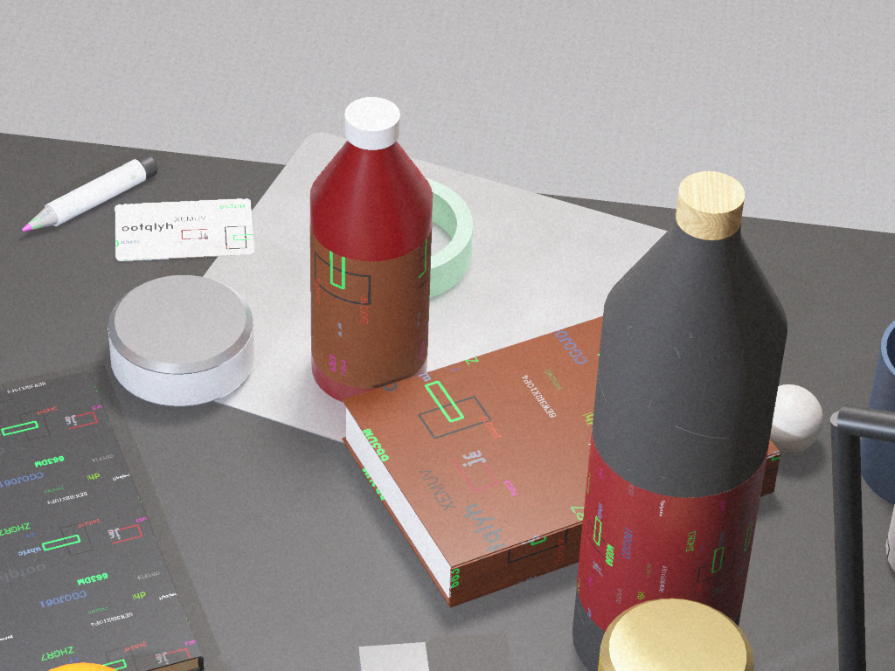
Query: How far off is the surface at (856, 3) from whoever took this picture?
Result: 3.09 m.
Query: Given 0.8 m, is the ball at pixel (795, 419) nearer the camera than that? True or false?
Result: false
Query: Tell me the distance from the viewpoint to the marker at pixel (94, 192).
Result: Approximately 1.60 m.
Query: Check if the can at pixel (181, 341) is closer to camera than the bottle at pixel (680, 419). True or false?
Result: false
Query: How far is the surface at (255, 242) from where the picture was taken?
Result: The depth is 1.59 m.
